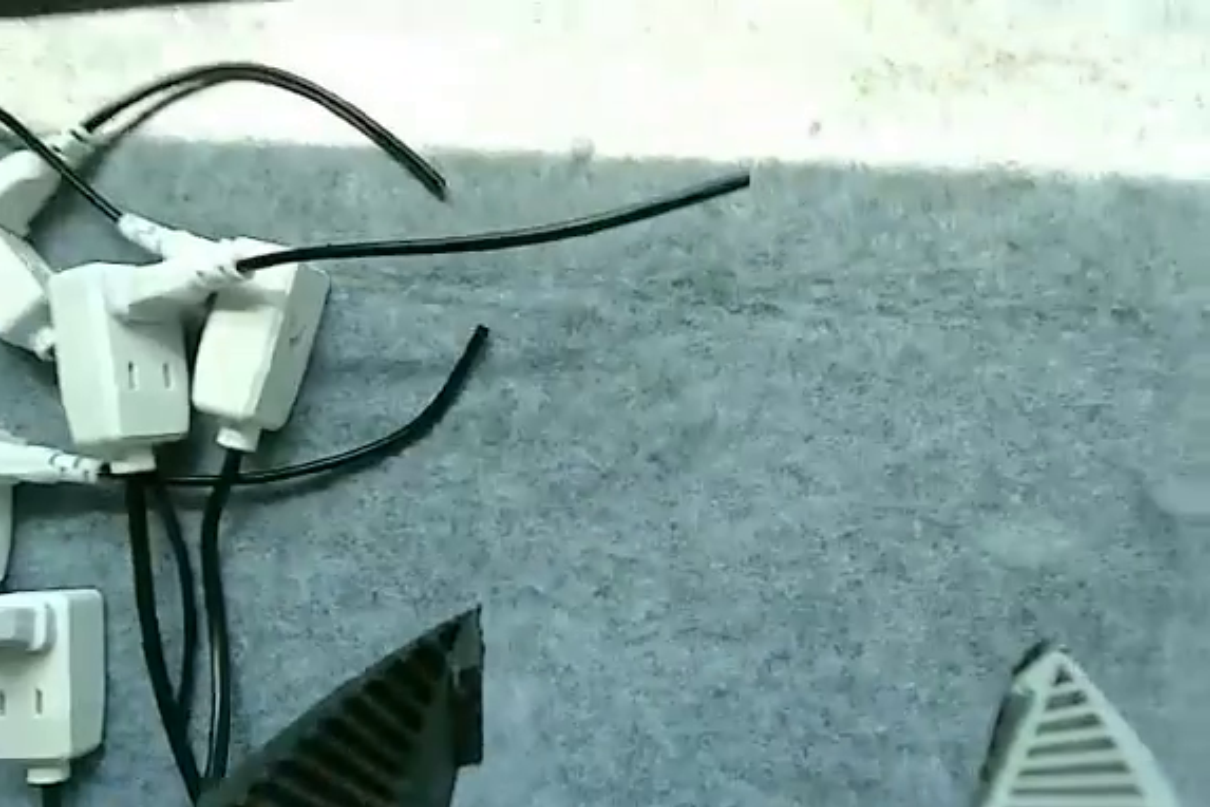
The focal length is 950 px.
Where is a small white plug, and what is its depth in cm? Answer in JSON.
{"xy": [260, 332], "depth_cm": 25.4}
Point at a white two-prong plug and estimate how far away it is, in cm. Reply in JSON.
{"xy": [39, 643], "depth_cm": 26.8}
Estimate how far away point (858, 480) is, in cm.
25.5
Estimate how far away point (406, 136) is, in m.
0.28
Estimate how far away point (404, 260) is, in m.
0.28
